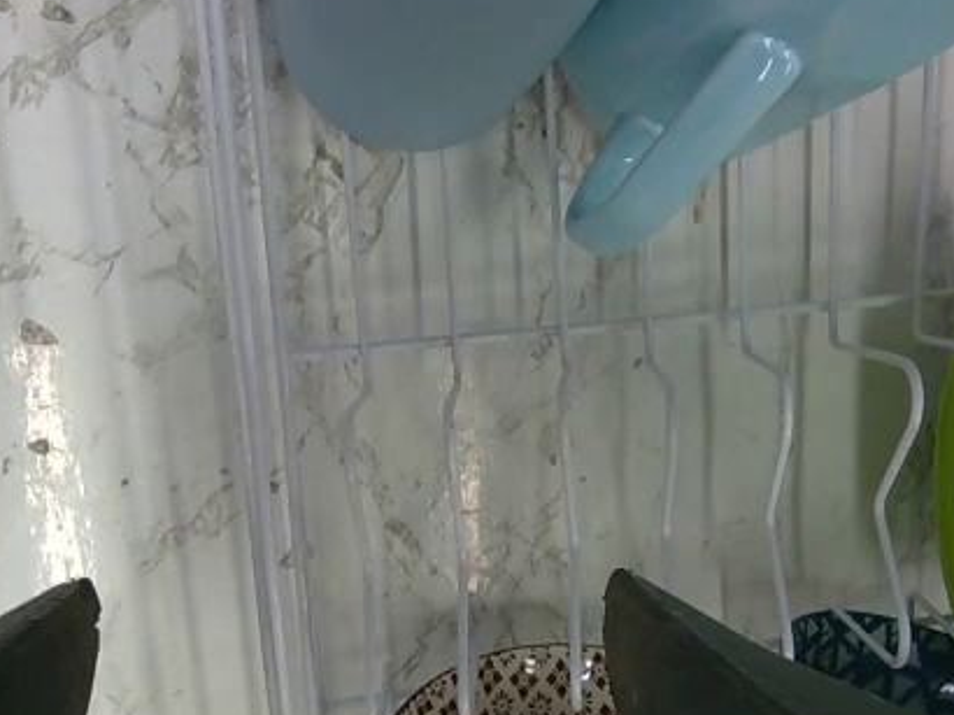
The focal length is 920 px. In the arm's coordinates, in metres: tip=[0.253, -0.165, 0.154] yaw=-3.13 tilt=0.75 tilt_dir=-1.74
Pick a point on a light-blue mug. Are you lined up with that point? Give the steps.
Light-blue mug: at (729, 36)
Where the gripper would land if lowered straight down: (281, 486)
Offset right in the image ≈ 0.086 m
Offset up in the image ≈ 0.104 m
Image right, in the arm's axes = (cos(yaw), sin(yaw)) = (cos(-3.13), sin(-3.13)) = (-1.000, -0.012)
Image up, in the arm's axes = (-sin(yaw), cos(yaw)) = (0.012, -1.000)
Move = offset right × image right + offset up × image up = 0.086 × (-1.000, -0.012) + 0.104 × (0.012, -1.000) = (-0.085, -0.105) m
New position = tip + move = (0.253, -0.165) + (-0.085, -0.105) = (0.168, -0.270) m
Length of the move = √((-0.085)² + (-0.105)²) = 0.135 m
Lined up (within 0.02 m)? 0.135 ≥ 0.02, so no
